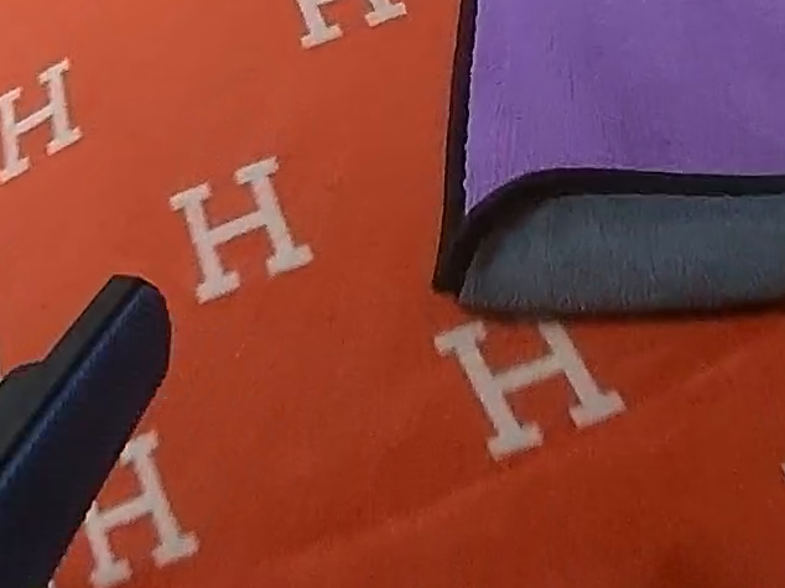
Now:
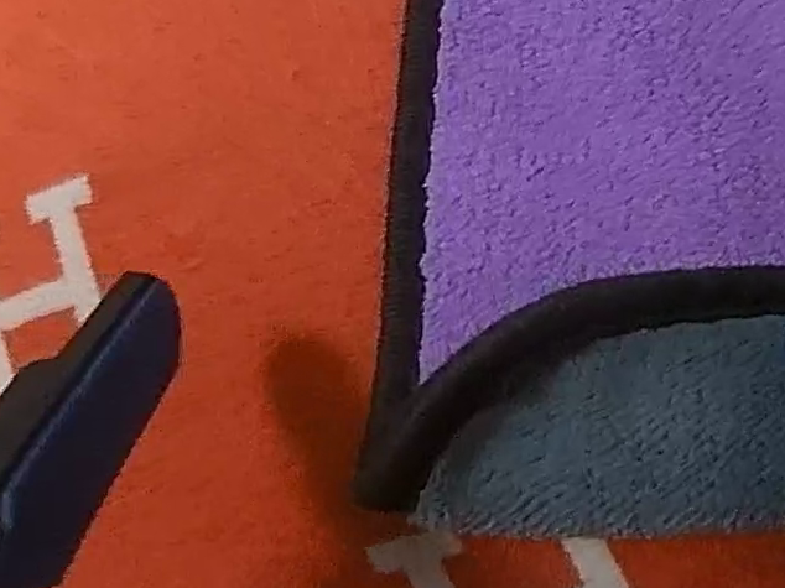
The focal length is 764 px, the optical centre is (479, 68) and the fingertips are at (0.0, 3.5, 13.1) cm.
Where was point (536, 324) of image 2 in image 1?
[516, 190]
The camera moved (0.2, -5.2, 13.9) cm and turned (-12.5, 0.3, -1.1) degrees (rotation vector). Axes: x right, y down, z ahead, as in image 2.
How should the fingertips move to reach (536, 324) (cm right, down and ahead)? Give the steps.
In image 1: (516, 190)
Lens distortion: small
Without the rotation = (516, 190) rotated by (12.5, -0.3, 1.1) degrees = (511, 23)
Disparity in y = 23 − 324 = -301 px
Pixels from centre = 23 − 68 = -45 px
Depth = (focal length × move down − pixels from centre × move ahead) ÷ disparity = (764 × (-5.2) − (-45) × 13.9) ÷ (-301) = (-3972.8 − (-625.5)) ÷ (-301) = -3347.3 ÷ (-301) = 11.1 cm
Right of the camera ≈ 0.9 cm
Down from the camera ≈ 3.9 cm
Offset = (right, down, depth) − fingertips = (0.9, 3.9, 11.1) − (0.0, 3.5, 13.1) = (0.9, 0.4, -2.0) cm
Between the fingers? yes
